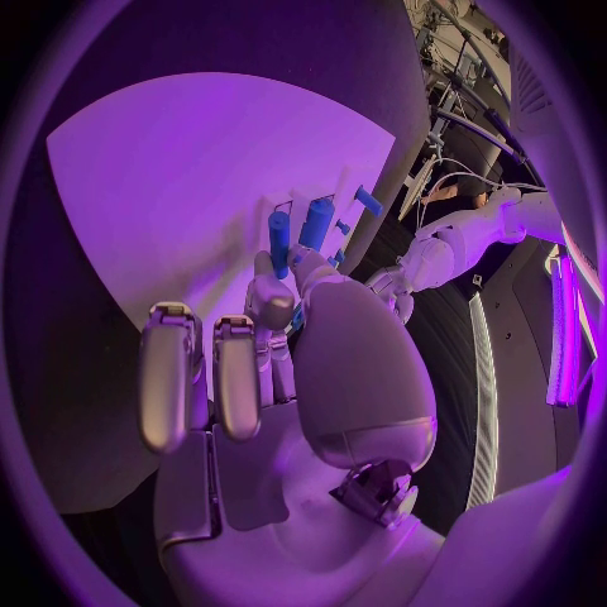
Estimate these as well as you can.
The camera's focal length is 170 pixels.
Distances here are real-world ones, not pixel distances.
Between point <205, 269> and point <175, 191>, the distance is 5.4 centimetres.
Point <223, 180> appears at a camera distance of 8.5 centimetres.
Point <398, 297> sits 33.9 centimetres from the camera.
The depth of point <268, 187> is 11.5 centimetres.
